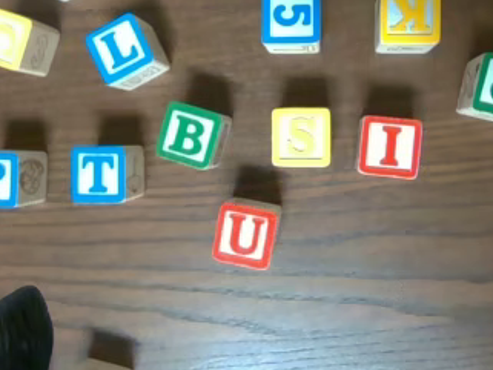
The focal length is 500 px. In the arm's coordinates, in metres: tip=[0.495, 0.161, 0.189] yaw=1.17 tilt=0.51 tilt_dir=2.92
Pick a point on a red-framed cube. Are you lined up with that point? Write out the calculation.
Red-framed cube: at (390, 148)
Spot straight below the gripper: (311, 219)
Error right in the image ≈ 0.041 m
Error up in the image ≈ 0.040 m
Image right, in the arm's axes = (cos(yaw), sin(yaw)) = (cos(1.17), sin(1.17)) = (0.390, 0.921)
Image up, in the arm's axes = (-sin(yaw), cos(yaw)) = (-0.921, 0.390)
Move = error right × image right + error up × image up = 0.041 × (0.390, 0.921) + 0.040 × (-0.921, 0.390) = (-0.021, 0.053) m
Target = tip + move = (0.495, 0.161) + (-0.021, 0.053) = (0.474, 0.214) m
Length of the move = √((-0.021)² + 0.053²) = 0.057 m
Lined up (within 0.02 m)? 0.057 ≥ 0.02, so no
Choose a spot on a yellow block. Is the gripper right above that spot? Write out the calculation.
Yellow block: at (301, 123)
Spot straight below the gripper: (311, 219)
Error right in the image ≈ -0.005 m
Error up in the image ≈ 0.052 m
Image right, in the arm's axes = (cos(yaw), sin(yaw)) = (cos(1.17), sin(1.17)) = (0.390, 0.921)
Image up, in the arm's axes = (-sin(yaw), cos(yaw)) = (-0.921, 0.390)
Move = error right × image right + error up × image up = -0.005 × (0.390, 0.921) + 0.052 × (-0.921, 0.390) = (-0.050, 0.016) m
Target = tip + move = (0.495, 0.161) + (-0.050, 0.016) = (0.445, 0.177) m
Length of the move = √((-0.050)² + 0.016²) = 0.052 m
Lined up (within 0.02 m)? 0.052 ≥ 0.02, so no
